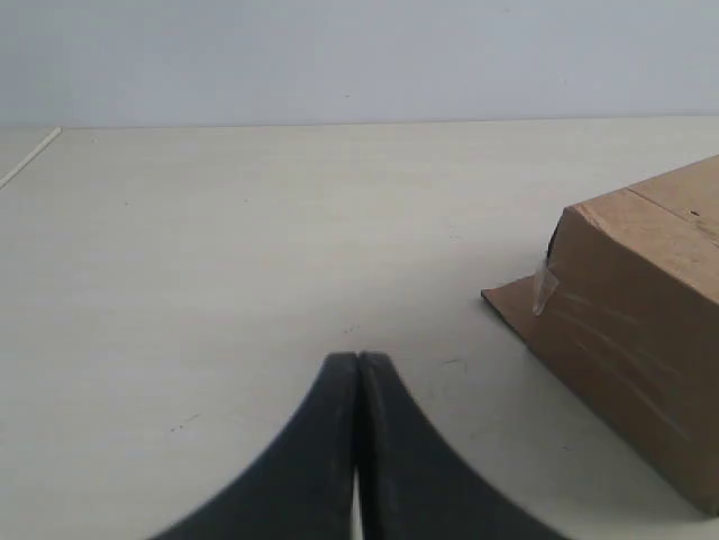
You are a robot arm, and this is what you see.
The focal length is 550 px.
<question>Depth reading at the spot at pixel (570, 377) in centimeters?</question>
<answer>32.7</answer>
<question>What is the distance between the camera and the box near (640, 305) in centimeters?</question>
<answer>26.9</answer>
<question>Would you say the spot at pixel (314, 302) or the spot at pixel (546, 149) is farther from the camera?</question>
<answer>spot at pixel (546, 149)</answer>
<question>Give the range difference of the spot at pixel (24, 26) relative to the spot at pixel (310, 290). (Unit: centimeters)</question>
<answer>17.3</answer>
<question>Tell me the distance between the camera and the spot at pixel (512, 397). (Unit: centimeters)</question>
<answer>32.6</answer>
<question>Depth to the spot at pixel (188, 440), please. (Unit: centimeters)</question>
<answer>31.0</answer>
